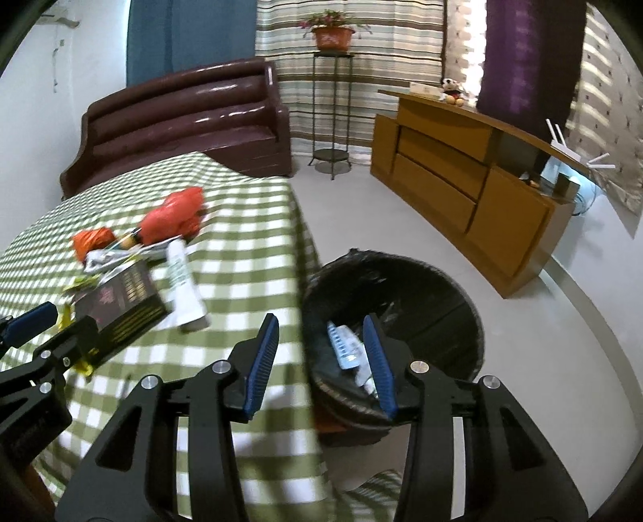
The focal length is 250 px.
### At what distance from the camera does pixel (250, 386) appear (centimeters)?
7.1 centimeters.

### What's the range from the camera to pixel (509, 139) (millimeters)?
719 millimeters.

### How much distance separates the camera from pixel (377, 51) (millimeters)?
1385 millimeters.

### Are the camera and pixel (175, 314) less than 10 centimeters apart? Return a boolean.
False

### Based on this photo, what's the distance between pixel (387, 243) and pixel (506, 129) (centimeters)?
78.1 centimeters.

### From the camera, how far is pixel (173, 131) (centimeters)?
153.1 centimeters.

